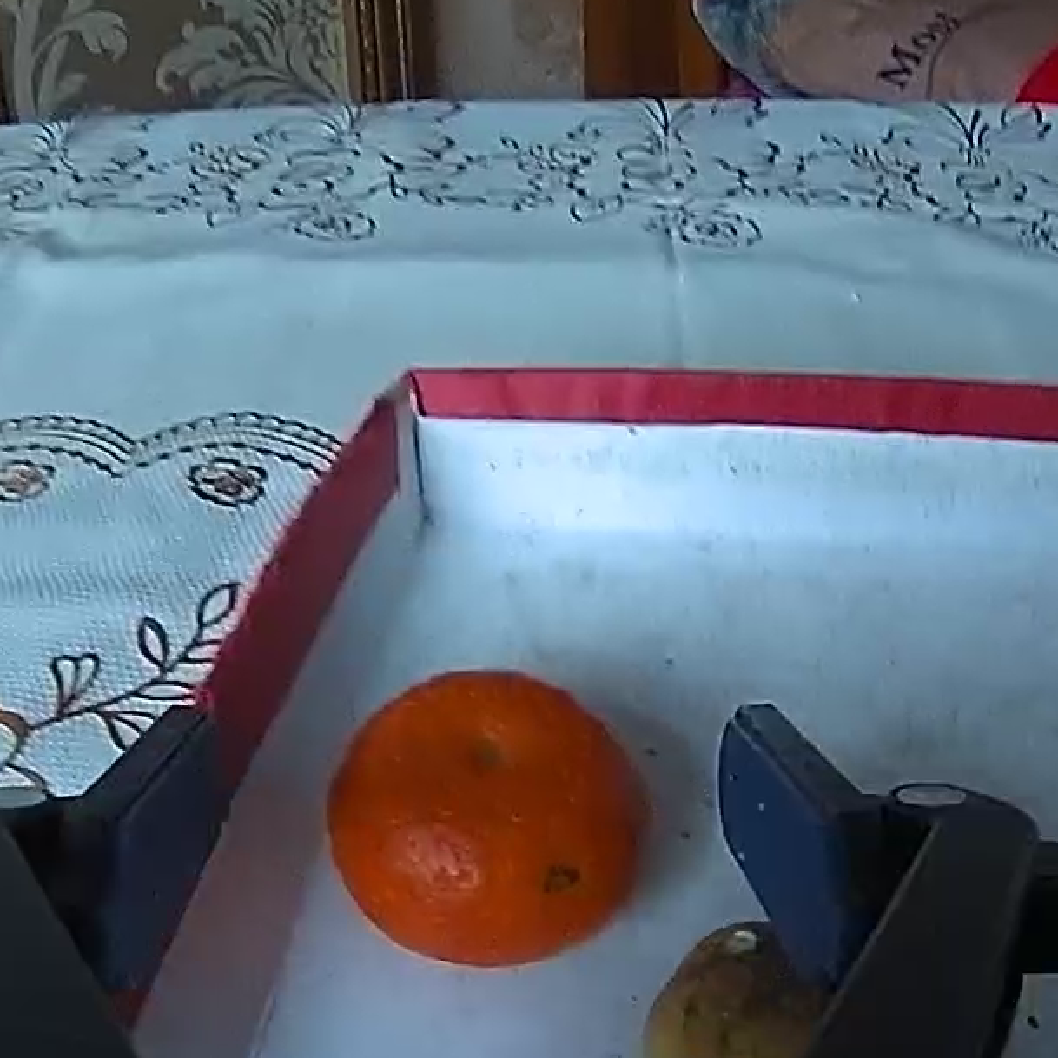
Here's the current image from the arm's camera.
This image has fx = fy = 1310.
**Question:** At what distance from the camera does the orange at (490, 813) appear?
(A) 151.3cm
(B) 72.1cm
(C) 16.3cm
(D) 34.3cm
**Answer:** (C)

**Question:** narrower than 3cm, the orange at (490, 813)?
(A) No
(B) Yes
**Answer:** (A)

